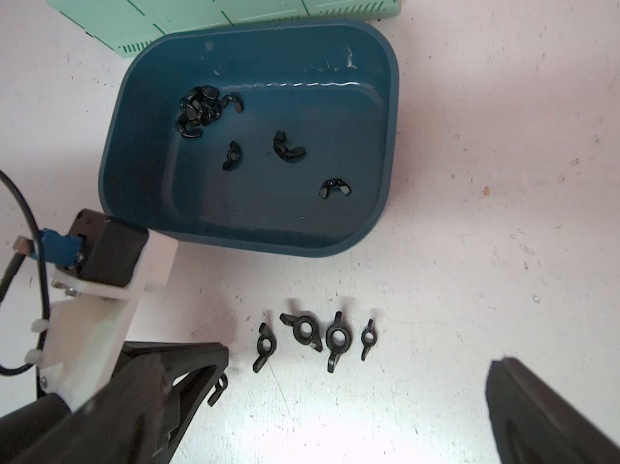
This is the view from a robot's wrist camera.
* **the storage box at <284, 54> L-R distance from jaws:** 4.6 centimeters left
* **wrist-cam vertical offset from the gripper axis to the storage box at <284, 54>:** 5.4 centimeters up
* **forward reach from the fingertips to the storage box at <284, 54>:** 25.1 centimeters
